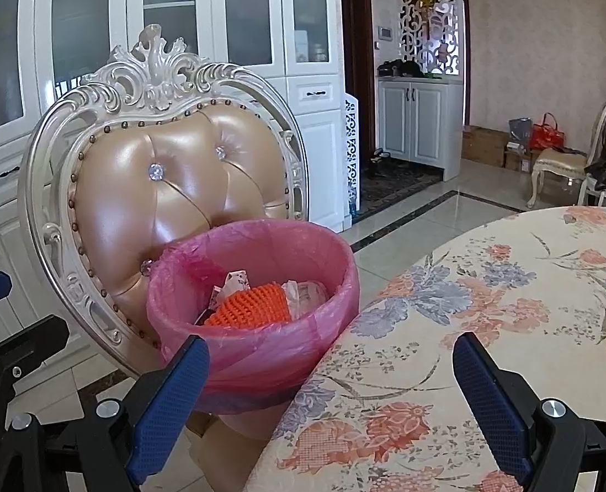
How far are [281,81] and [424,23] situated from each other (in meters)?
2.287

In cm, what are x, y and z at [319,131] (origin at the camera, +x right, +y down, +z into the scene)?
(8.7, -64.2, 183.4)

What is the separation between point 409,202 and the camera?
2.639m

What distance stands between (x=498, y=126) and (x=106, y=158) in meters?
4.232

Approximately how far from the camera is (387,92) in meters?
3.113

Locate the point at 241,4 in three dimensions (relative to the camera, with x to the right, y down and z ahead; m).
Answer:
(-0.309, -1.105, 1.257)

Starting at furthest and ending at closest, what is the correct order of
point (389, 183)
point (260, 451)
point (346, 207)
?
point (389, 183) > point (346, 207) > point (260, 451)

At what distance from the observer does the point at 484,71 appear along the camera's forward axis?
10.803 ft

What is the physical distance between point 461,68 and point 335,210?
2.060 metres

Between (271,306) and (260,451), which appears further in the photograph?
(260,451)

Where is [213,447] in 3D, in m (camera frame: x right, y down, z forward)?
(-0.159, 0.340, 0.492)

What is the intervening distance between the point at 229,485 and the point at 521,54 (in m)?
4.359

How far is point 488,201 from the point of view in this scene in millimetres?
2579

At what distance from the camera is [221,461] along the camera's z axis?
0.470 metres

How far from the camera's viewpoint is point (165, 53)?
47.5cm

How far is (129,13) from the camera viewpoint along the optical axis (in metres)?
0.976

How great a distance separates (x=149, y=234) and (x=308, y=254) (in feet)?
0.723

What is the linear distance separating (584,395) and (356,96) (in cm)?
335.1

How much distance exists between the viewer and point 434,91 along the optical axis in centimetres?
274.1

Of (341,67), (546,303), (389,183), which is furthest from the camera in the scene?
(389,183)

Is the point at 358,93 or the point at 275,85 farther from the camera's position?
the point at 358,93

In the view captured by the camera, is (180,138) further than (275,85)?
No

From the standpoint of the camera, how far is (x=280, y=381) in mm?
311
